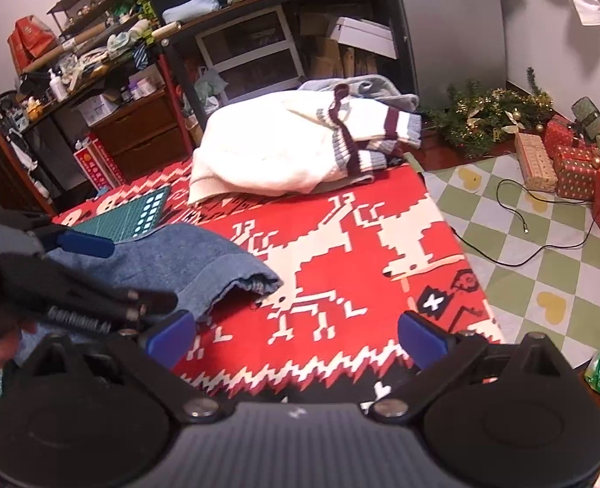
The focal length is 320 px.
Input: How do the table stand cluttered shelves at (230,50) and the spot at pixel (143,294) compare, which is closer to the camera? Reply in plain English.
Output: It's the spot at pixel (143,294).
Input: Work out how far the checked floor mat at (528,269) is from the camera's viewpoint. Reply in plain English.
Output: 0.721 m or so.
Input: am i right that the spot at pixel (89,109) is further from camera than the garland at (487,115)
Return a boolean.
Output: true
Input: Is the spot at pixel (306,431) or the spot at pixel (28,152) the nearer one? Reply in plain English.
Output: Closer: the spot at pixel (306,431)
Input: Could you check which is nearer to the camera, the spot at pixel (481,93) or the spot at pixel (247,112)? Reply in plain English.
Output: Closer: the spot at pixel (247,112)
